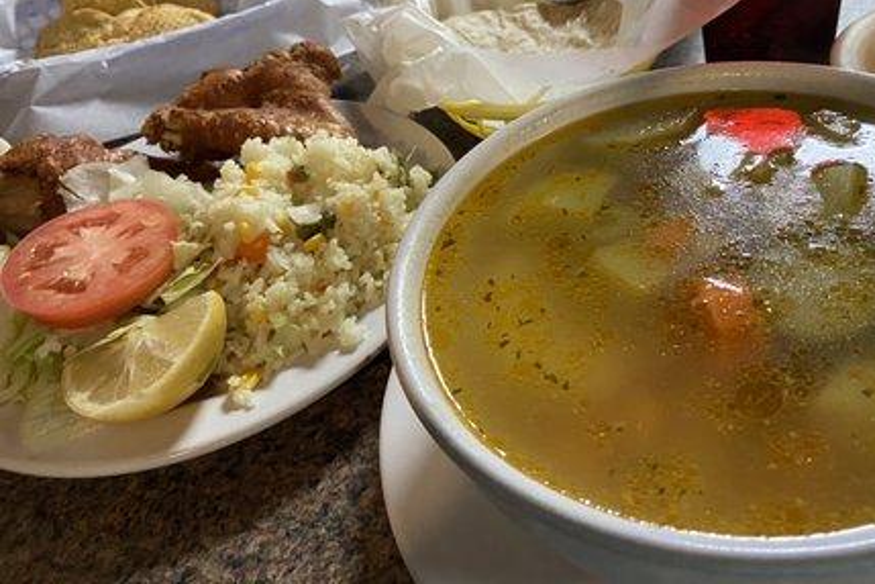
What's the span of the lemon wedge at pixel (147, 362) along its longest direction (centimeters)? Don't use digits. six centimetres
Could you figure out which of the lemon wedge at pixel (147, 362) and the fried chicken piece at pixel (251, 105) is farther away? the fried chicken piece
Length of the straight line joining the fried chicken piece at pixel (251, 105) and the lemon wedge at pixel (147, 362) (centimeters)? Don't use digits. twenty centimetres
